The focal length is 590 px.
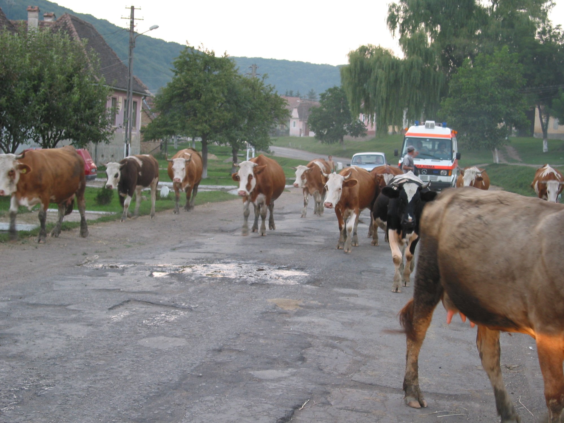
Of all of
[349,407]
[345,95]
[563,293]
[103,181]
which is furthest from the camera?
[345,95]

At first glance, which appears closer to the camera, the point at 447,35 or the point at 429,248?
the point at 429,248

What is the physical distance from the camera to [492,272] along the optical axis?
3.87m

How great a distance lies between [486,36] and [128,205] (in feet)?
129

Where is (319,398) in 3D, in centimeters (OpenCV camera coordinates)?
(29, 142, 449)

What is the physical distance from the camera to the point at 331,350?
5.71 m

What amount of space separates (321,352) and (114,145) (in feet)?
123

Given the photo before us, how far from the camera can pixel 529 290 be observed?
3.59 meters

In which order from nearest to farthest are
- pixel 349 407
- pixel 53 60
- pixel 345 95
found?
1. pixel 349 407
2. pixel 53 60
3. pixel 345 95

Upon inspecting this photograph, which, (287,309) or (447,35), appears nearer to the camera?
(287,309)

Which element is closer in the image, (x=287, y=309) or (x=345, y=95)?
(x=287, y=309)

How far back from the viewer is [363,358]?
5570 millimetres

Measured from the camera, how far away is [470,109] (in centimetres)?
4288

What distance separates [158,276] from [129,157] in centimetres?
921

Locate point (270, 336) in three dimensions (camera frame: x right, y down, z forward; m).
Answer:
(-0.11, 1.27, 6.01)

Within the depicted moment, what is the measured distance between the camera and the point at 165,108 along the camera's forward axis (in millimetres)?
36812

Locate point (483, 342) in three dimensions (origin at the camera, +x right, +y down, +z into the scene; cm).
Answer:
(150, 97, 443)

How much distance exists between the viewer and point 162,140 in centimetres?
3825

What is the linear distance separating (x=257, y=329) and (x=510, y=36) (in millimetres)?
49494

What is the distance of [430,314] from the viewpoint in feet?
15.2

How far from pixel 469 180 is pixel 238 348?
14.3 m

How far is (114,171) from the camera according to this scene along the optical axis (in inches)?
645

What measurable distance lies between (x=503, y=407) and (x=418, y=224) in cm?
479
